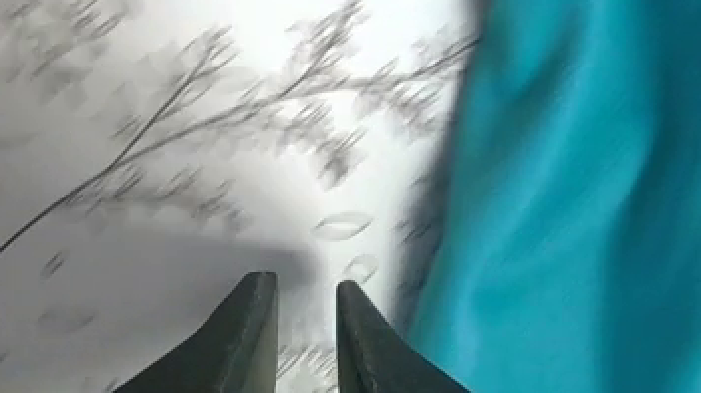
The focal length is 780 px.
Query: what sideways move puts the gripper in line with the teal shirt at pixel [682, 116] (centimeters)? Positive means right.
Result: 7.7
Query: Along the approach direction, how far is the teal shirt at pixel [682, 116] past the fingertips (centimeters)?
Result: 3.2
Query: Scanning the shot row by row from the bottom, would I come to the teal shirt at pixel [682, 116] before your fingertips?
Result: no
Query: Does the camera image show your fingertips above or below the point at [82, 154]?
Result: below
